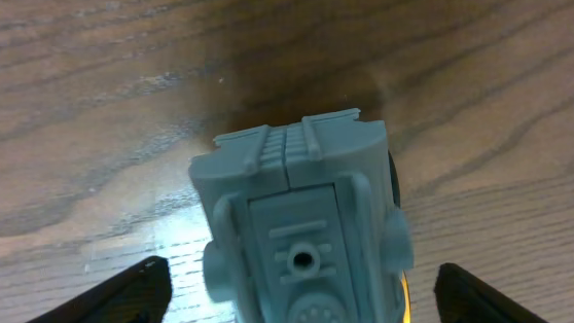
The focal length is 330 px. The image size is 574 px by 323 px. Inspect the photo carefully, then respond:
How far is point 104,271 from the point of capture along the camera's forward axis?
0.487ft

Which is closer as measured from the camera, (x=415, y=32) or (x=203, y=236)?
(x=415, y=32)

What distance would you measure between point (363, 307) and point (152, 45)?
0.111 metres

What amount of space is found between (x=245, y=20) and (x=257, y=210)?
0.080 meters

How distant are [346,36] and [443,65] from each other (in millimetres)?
39

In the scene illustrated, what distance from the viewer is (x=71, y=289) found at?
151 mm

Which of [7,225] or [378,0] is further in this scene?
[7,225]

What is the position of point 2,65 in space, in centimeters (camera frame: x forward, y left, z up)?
(12.5, 10.3, 3.5)

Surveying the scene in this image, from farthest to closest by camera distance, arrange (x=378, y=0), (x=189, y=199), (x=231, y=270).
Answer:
(x=189, y=199) > (x=378, y=0) > (x=231, y=270)

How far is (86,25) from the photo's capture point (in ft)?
0.397

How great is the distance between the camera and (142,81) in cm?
12.6

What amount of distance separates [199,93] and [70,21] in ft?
0.164

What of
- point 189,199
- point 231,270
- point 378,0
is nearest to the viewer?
point 231,270

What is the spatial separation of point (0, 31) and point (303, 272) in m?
0.136

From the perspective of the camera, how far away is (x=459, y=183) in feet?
0.450

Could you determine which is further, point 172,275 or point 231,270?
point 172,275

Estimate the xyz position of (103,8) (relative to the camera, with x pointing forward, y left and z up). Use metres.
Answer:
(0.119, 0.064, 0.054)

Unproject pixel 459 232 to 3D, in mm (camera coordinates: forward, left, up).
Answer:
(143, -76, -32)

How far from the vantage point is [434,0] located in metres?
0.118

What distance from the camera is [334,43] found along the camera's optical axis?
4.81 inches

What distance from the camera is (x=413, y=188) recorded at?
138 mm

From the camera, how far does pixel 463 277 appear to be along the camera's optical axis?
0.266 feet

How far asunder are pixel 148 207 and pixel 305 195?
0.096 m
